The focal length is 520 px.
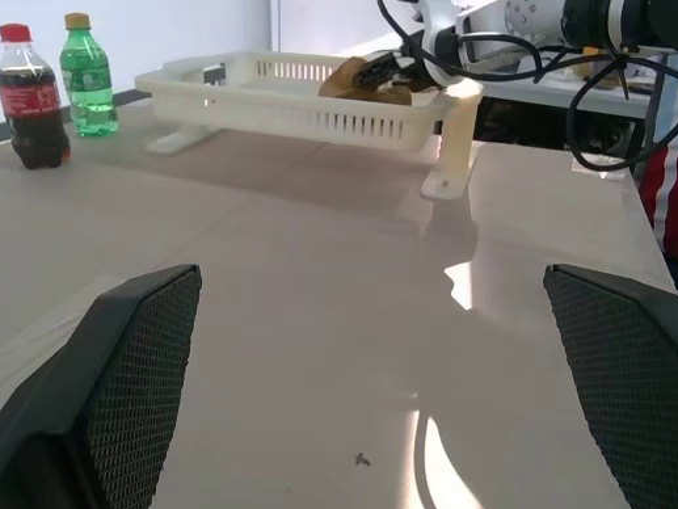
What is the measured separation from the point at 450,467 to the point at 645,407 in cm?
18.8

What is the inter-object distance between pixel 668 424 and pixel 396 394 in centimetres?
22.2

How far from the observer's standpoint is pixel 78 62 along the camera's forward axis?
0.631m

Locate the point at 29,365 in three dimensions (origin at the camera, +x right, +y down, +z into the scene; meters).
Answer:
(-0.180, 0.065, 0.293)

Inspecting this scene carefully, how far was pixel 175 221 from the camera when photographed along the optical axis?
18.50 inches

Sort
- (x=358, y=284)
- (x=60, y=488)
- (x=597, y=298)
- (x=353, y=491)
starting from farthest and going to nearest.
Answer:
1. (x=358, y=284)
2. (x=353, y=491)
3. (x=597, y=298)
4. (x=60, y=488)

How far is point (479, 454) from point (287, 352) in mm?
121

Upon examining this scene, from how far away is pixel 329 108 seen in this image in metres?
0.496

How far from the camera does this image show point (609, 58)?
0.407 meters

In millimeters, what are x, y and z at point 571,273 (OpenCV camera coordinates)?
(40, 3, 89)

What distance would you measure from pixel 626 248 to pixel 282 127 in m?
0.343

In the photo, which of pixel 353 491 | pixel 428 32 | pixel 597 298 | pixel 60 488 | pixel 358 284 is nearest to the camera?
pixel 60 488

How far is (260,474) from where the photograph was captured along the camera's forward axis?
23.6cm

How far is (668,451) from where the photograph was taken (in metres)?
0.069

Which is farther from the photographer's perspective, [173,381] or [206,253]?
[206,253]

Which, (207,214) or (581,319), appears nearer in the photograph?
(581,319)

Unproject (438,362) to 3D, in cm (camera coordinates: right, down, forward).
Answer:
(5.9, 6.4, 30.8)

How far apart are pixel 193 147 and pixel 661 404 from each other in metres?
0.658

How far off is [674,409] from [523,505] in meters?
0.188

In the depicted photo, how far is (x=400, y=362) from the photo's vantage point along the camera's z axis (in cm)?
30.7

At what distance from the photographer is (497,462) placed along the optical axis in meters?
0.248

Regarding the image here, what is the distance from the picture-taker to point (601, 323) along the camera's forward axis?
83 millimetres
